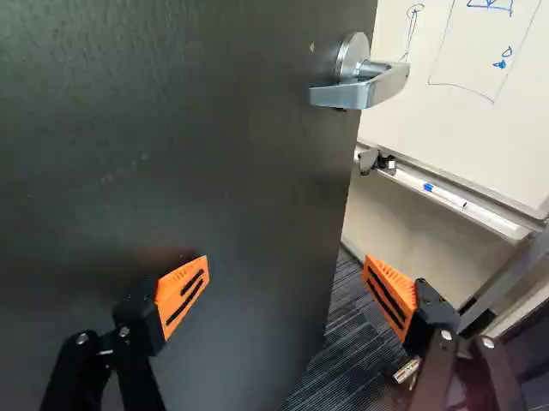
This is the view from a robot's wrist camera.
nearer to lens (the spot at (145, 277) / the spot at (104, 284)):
The spot at (104, 284).
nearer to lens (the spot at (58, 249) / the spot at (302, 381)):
The spot at (58, 249).
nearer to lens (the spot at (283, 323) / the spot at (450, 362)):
The spot at (450, 362).
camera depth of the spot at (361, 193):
45.2 inches.
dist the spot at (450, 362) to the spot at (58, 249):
7.8 inches.
